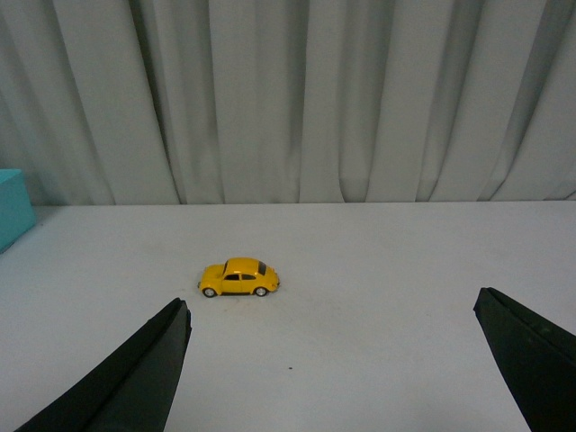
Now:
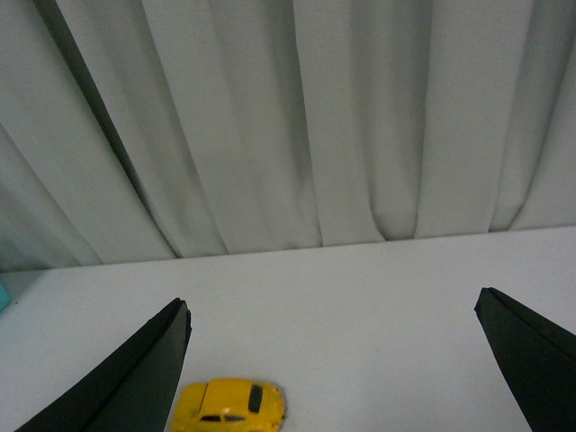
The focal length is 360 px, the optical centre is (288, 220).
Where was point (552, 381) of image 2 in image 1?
on the gripper
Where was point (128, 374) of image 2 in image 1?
on the gripper
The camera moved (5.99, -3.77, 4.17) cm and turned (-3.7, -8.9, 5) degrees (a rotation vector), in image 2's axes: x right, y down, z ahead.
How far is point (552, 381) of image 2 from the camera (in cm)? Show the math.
In image 1: it moves with the camera, so can't triangulate
Estimated depth: about 7.1 cm
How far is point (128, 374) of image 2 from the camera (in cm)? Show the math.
In image 1: it moves with the camera, so can't triangulate
Estimated depth: about 7.4 cm
